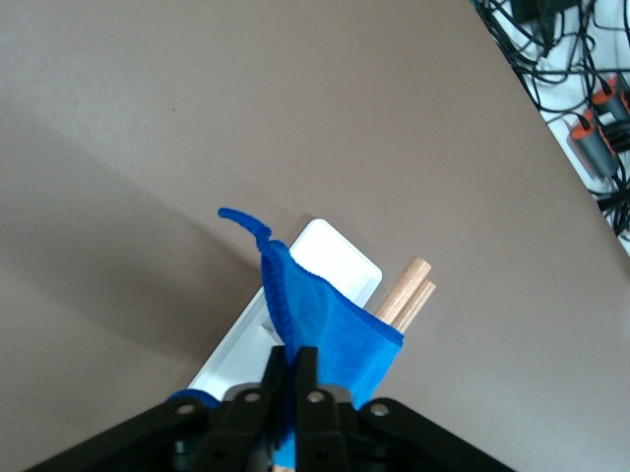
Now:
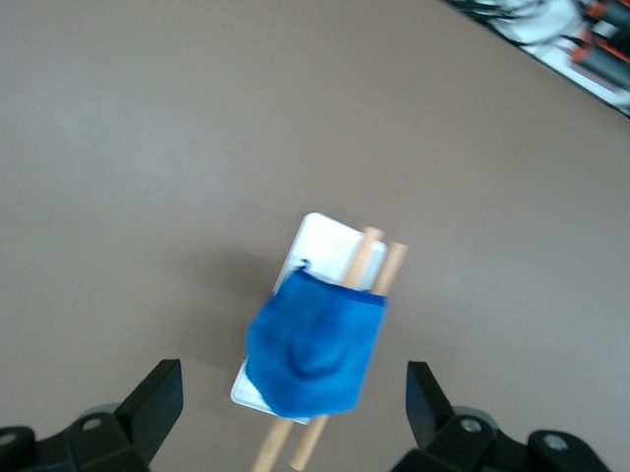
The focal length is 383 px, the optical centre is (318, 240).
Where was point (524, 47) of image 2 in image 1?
[542, 112]
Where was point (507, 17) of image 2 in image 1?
[537, 76]
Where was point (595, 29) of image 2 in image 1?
[599, 115]
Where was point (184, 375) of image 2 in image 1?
[113, 387]
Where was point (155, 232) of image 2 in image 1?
[123, 193]
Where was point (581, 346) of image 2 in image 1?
[515, 405]
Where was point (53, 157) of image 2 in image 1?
out of view
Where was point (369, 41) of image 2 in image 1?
[420, 51]
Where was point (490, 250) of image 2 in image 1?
[470, 299]
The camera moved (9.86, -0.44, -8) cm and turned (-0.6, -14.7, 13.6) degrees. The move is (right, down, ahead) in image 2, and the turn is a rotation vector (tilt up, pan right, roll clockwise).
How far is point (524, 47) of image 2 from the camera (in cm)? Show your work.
Match in image 1: (542, 112)
Lens distortion: small
With the camera's turn undone = (542, 112) rotated by (0.6, 14.7, -13.6) degrees = (652, 8)
Disparity in x = 652 - 524 = 128 px
Pixels from centre = 652 - 318 = 334 px
Depth = (focal length * move right - pixels from centre * move ahead) / disparity = (383 * 9.86 - 334 * (-8)) / 128 = (3776.38 - (-2672)) / 128 = 6448.38 / 128 = 50.4 cm
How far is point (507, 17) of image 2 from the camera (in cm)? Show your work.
Match in image 1: (537, 76)
Lens distortion: small
With the camera's turn undone = (537, 76) rotated by (0.6, 14.7, -13.6) degrees = (635, -31)
Disparity in x = 635 - 507 = 128 px
Pixels from centre = 635 - 318 = 317 px
Depth = (focal length * move right - pixels from centre * move ahead) / disparity = (383 * 9.86 - 317 * (-8)) / 128 = (3776.38 - (-2536)) / 128 = 6312.38 / 128 = 49.3 cm
